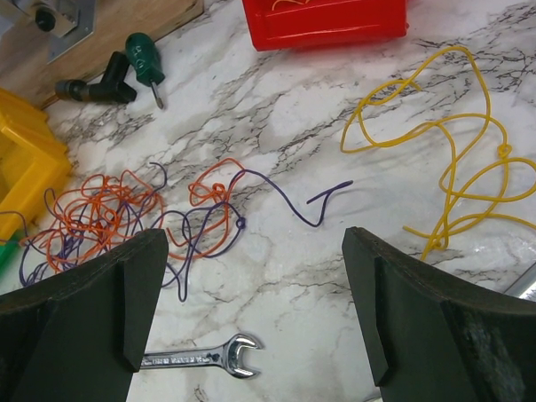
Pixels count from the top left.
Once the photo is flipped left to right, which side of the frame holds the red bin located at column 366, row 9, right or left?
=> left
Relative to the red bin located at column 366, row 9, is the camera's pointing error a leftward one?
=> yes
